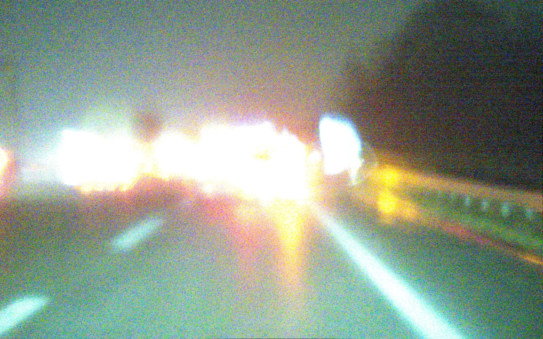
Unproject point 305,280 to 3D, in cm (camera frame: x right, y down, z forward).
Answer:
(43, 135, 1155)

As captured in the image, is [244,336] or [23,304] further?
[23,304]

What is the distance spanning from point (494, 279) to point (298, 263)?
3.04 metres

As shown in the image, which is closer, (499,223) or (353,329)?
(353,329)

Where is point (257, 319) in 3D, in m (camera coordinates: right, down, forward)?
(-0.11, 1.39, 8.86)

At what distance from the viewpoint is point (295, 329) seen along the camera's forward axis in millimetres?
8278

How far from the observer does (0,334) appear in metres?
8.12

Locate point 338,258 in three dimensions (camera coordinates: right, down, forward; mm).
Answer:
(978, 1320, 13873)

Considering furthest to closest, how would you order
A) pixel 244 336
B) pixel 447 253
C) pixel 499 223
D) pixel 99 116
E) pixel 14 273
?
pixel 99 116 > pixel 499 223 > pixel 447 253 > pixel 14 273 > pixel 244 336

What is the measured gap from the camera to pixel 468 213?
22.7 m

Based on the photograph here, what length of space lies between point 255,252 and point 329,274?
252 centimetres

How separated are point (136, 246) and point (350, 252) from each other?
349 centimetres

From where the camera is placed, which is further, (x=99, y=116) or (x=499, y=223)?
(x=99, y=116)

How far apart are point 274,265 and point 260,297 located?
9.20 ft

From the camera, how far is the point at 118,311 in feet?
30.1

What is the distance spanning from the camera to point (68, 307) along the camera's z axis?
373 inches

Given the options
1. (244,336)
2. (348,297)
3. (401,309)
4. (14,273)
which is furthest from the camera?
(14,273)

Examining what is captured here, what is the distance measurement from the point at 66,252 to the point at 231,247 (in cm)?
253

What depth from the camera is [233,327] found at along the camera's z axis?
27.6 feet

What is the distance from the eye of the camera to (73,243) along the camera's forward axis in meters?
15.5

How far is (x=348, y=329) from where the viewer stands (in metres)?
8.30

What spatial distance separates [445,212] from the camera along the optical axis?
80.3ft

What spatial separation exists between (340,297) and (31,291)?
11.0 feet
